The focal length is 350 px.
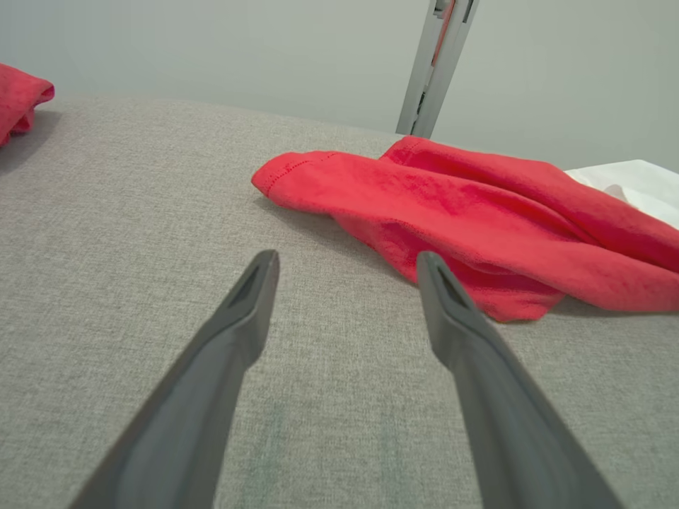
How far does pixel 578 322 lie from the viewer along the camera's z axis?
0.690ft

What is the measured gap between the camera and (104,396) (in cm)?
14.2

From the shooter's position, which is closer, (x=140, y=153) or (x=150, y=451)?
(x=150, y=451)

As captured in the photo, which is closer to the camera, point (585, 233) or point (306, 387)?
point (306, 387)

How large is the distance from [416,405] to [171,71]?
0.68 metres

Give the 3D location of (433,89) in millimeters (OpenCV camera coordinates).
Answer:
(177, -311, 637)

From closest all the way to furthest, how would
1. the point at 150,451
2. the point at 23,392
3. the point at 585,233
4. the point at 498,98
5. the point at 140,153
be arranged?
the point at 150,451
the point at 23,392
the point at 585,233
the point at 140,153
the point at 498,98

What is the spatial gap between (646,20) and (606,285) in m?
0.67

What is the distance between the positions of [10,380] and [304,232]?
16.1 centimetres

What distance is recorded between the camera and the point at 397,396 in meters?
0.16

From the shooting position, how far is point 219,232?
0.710 ft

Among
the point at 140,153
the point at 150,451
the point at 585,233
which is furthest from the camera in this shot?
the point at 140,153

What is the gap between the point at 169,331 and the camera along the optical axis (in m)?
0.17

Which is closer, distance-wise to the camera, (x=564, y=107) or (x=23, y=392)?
(x=23, y=392)

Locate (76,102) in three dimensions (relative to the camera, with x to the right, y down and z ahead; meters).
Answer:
(-0.267, -0.155, 0.334)

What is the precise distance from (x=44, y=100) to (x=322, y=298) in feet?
1.03

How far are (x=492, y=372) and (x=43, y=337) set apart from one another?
0.19 m

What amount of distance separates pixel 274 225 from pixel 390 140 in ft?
0.68

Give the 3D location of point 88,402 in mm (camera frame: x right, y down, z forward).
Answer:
(-103, 61, 139)

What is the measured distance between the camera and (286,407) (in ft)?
0.50

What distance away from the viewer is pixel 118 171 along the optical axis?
0.25 metres

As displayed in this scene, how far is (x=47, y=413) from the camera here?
0.439 feet

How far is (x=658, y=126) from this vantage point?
0.69 meters
